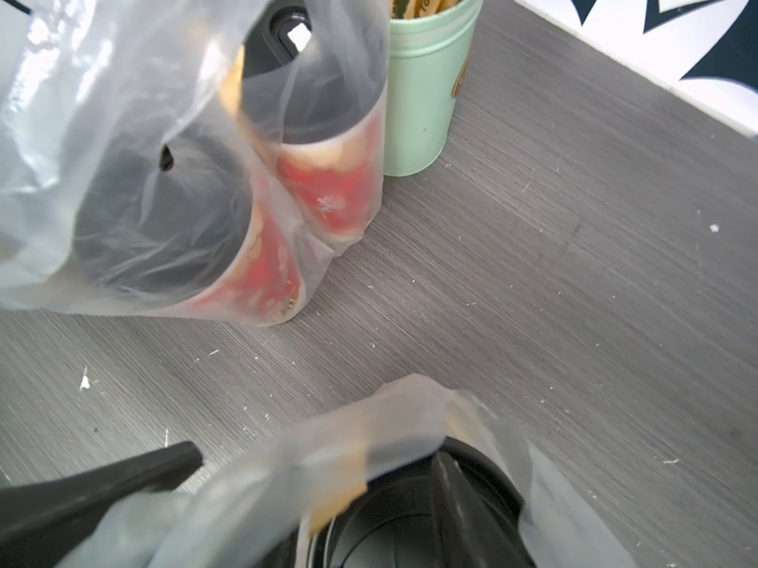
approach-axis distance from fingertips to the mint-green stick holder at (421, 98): 21.1 centimetres
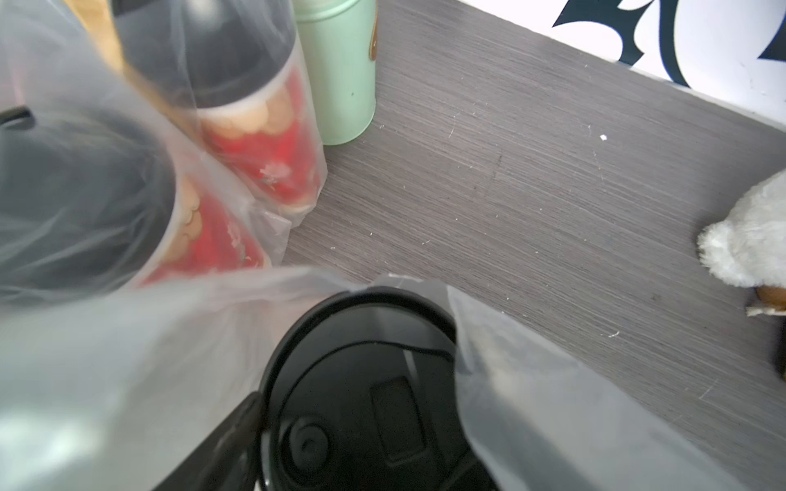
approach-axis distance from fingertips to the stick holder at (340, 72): 20.4 centimetres
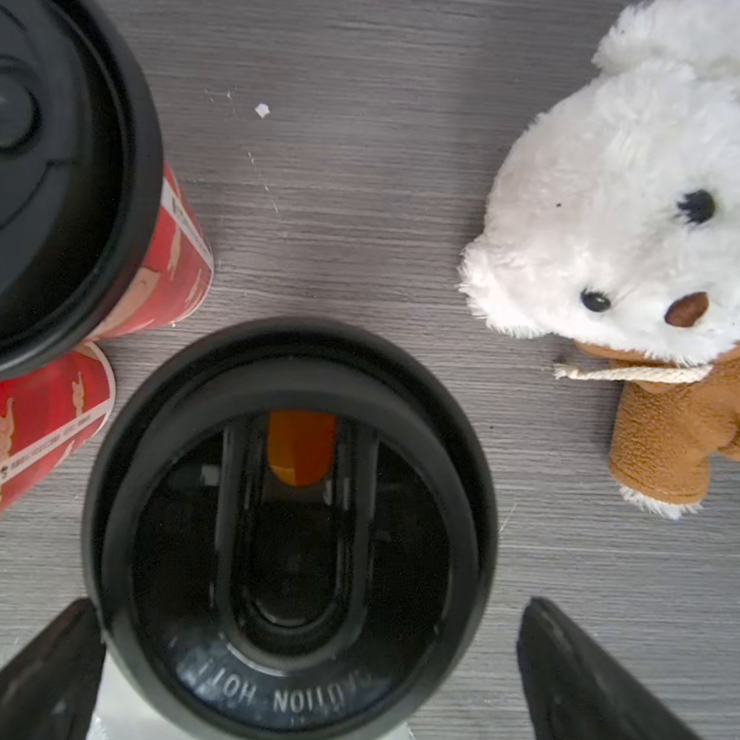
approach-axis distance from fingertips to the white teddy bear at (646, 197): 12.4 centimetres
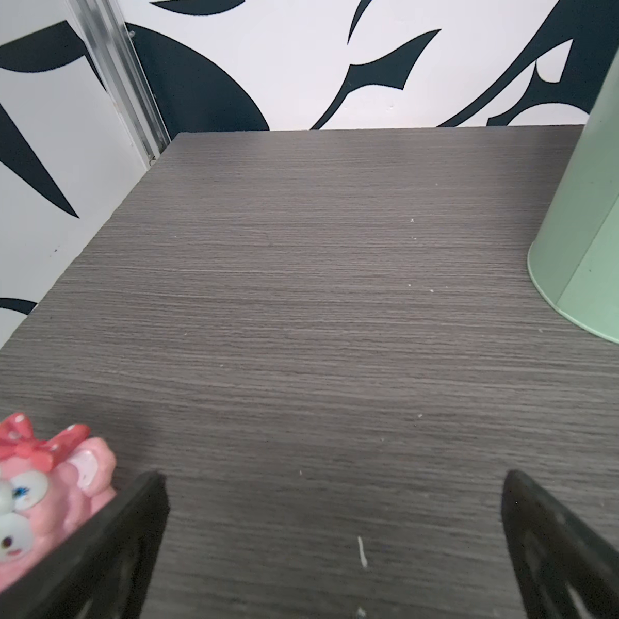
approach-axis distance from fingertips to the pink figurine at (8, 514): 1.6 centimetres
